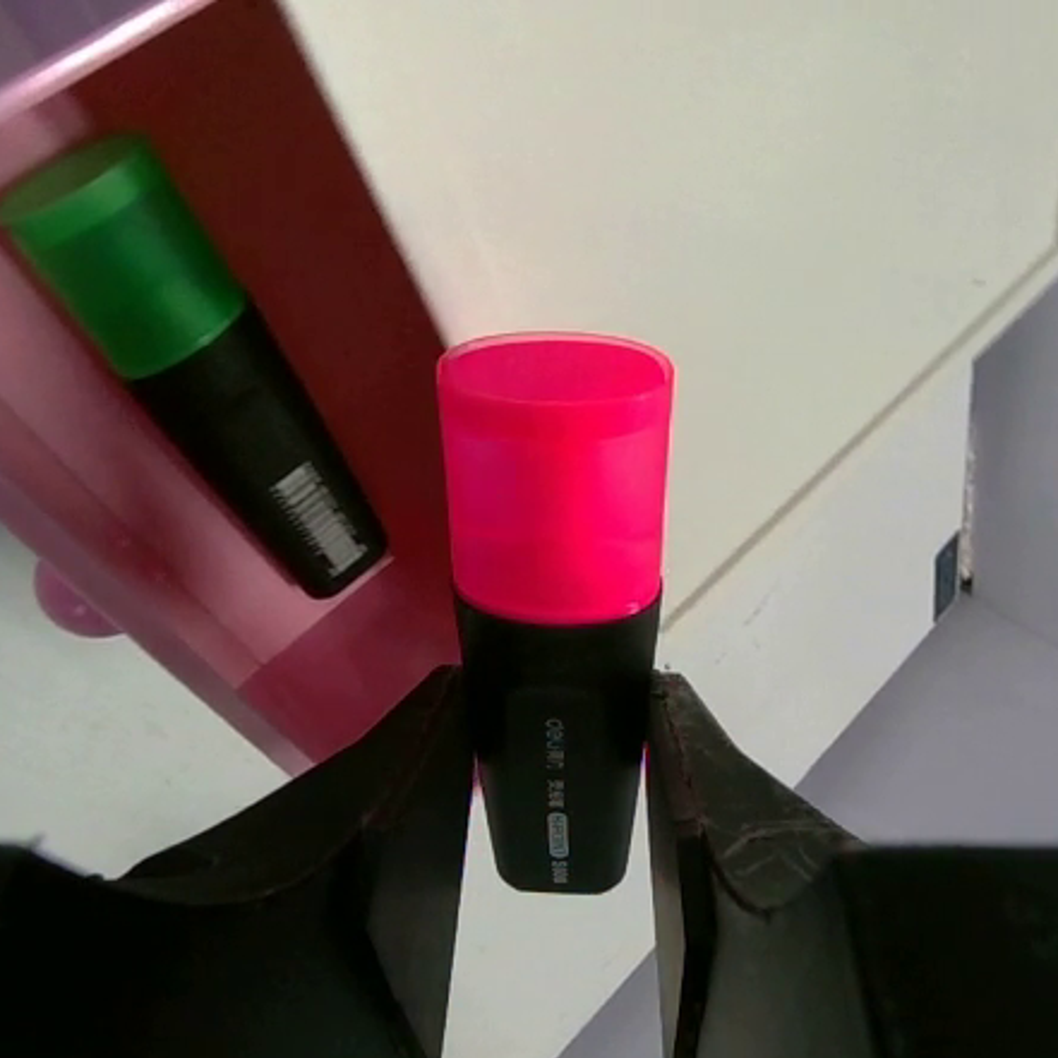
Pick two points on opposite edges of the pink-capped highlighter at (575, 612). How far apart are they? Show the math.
Actual size ≈ 2.6 cm
Opposite edges: (459, 612), (658, 612)
Size in pixels = 658 − 459 = 199 px
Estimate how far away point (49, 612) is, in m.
0.15
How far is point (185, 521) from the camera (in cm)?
21.2
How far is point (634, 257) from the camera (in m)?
0.15
